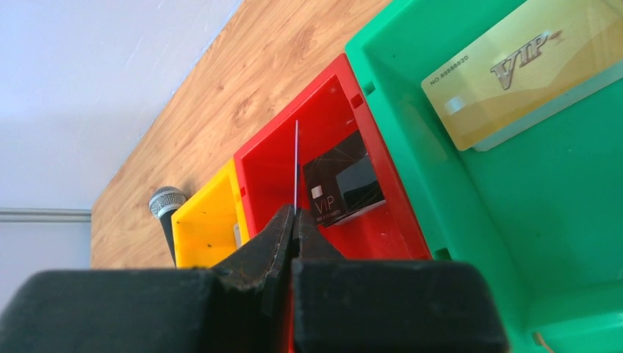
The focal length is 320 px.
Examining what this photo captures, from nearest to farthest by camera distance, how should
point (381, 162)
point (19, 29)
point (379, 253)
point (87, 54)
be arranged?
point (381, 162), point (379, 253), point (19, 29), point (87, 54)

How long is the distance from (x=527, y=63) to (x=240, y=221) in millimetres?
200

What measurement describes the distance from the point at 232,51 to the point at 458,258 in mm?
400

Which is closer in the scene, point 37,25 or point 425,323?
point 425,323

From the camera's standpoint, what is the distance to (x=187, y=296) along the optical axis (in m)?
0.03

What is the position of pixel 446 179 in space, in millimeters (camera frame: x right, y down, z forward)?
(68, 3, 156)

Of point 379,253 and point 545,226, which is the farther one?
point 379,253

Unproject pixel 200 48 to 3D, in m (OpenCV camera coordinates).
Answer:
(-0.164, -0.194, 0.480)

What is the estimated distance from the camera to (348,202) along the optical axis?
9.17 inches

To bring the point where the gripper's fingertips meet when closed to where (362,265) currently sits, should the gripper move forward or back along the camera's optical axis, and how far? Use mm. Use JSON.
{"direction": "back", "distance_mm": 115}

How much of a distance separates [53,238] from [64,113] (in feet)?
1.63

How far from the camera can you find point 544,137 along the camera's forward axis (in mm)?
170

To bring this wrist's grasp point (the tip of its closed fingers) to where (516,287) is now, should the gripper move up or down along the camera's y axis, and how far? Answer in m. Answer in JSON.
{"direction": "down", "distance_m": 0.038}

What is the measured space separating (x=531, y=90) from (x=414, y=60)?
0.06 meters

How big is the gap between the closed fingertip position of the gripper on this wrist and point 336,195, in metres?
0.10

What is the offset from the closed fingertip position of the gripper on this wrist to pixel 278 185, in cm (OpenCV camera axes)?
(-1.8, -0.9, 10.3)

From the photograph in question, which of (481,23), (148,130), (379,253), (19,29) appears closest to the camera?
(481,23)

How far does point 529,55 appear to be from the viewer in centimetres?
16.0

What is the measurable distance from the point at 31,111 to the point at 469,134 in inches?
25.85

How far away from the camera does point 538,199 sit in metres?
0.17

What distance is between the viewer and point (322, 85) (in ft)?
0.62

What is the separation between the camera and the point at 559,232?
0.529 ft

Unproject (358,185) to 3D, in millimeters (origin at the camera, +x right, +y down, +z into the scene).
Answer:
(36, 8, 230)

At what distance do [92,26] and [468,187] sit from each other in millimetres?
484

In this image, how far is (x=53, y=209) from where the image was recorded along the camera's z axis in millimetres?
863

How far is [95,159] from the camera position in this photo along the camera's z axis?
27.20 inches

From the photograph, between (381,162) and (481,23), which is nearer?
(381,162)
